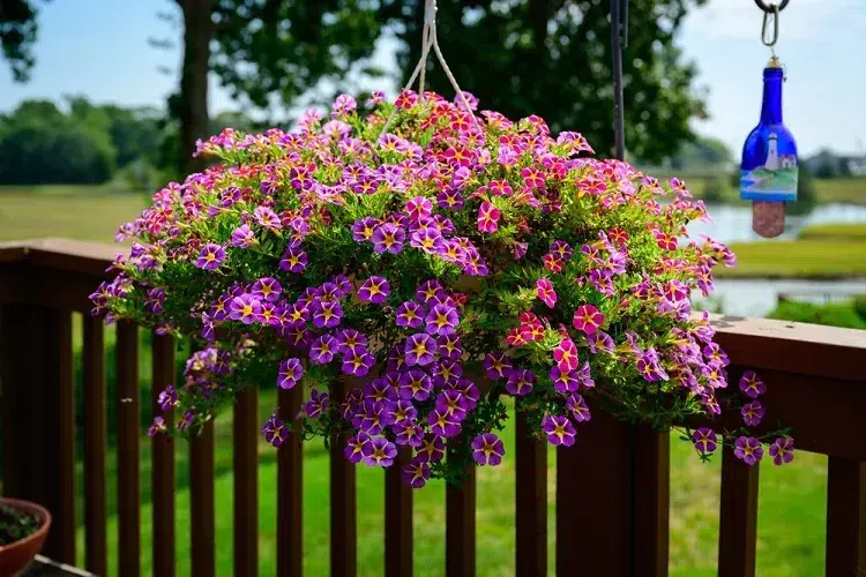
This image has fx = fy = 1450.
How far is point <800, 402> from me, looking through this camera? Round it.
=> 174 cm
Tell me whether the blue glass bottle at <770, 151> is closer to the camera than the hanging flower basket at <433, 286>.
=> No
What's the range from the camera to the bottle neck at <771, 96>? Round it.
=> 186 cm
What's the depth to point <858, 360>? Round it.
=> 167 cm
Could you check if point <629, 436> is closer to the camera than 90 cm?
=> No
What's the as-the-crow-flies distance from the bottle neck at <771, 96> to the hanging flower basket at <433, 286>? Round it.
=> 56 cm
